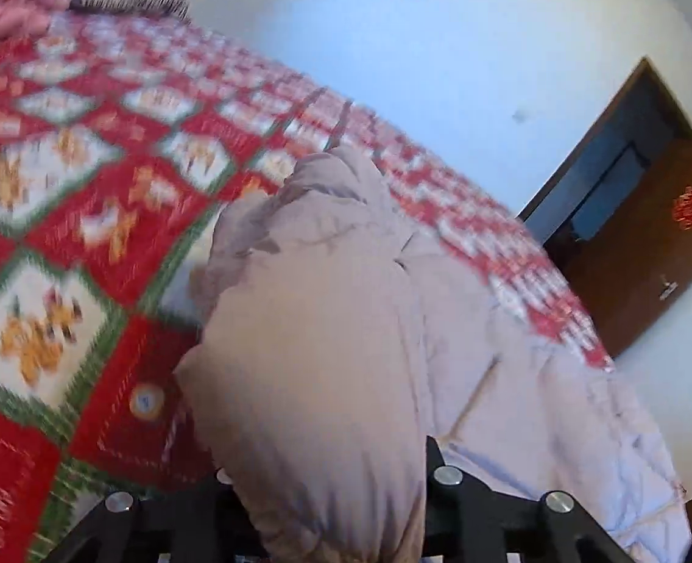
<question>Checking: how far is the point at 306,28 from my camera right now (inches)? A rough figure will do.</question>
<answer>68 inches.</answer>
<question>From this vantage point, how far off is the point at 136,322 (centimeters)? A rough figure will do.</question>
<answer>18 centimeters.</answer>
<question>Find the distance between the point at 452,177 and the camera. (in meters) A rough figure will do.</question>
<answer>1.17 meters.</answer>
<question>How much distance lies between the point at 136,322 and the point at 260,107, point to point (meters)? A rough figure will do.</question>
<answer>0.52 meters.</answer>
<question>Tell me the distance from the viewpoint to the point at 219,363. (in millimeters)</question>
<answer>73 millimeters.</answer>
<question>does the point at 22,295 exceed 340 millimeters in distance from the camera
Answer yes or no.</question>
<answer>No.</answer>
